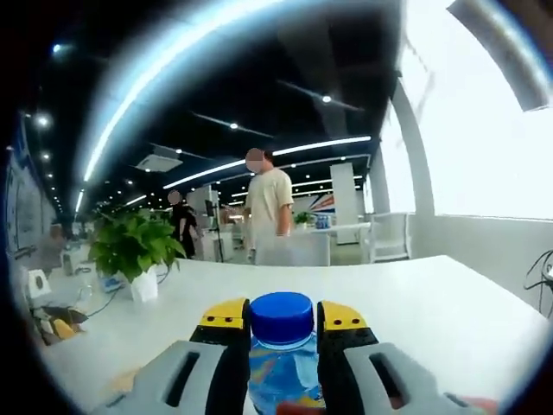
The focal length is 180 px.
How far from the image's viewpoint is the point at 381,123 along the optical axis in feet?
10.592

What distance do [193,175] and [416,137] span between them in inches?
195.40

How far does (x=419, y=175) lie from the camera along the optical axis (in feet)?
5.966

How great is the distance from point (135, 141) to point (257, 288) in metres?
3.820

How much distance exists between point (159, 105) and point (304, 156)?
3777mm

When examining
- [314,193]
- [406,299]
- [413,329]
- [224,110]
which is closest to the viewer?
[413,329]

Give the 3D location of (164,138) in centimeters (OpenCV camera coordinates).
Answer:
(-232.6, -143.7, 279.0)

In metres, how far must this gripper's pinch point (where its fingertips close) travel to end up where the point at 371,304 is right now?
0.414

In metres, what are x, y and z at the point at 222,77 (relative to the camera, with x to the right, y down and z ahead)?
(-0.838, -1.838, 1.879)

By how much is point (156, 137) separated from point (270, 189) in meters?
2.924

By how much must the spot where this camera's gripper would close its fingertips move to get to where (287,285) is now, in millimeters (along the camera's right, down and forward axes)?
(1, 227, 539)

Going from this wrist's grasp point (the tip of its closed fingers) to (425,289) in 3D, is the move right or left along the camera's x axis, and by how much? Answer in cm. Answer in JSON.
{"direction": "right", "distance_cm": 42.2}

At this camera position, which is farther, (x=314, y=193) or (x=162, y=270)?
(x=314, y=193)

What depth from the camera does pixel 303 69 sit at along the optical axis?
1.951m

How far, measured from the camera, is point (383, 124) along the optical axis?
318.8 cm

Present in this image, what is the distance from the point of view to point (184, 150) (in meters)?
3.391

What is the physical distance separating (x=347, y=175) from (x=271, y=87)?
3674 millimetres

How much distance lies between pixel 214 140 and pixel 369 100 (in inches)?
121.53

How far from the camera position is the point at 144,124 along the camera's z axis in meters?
2.212

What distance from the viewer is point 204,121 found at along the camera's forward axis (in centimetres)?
270.5

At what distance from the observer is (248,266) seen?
1024 mm

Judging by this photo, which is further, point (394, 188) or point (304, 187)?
point (304, 187)

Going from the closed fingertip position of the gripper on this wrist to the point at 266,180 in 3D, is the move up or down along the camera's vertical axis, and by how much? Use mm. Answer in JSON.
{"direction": "up", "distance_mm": 316}

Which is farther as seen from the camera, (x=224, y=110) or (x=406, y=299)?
(x=224, y=110)

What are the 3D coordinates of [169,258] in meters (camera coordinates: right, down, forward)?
(-0.383, 0.153, 0.513)

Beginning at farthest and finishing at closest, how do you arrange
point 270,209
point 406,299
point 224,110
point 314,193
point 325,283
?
point 314,193, point 224,110, point 270,209, point 325,283, point 406,299

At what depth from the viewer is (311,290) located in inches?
23.20
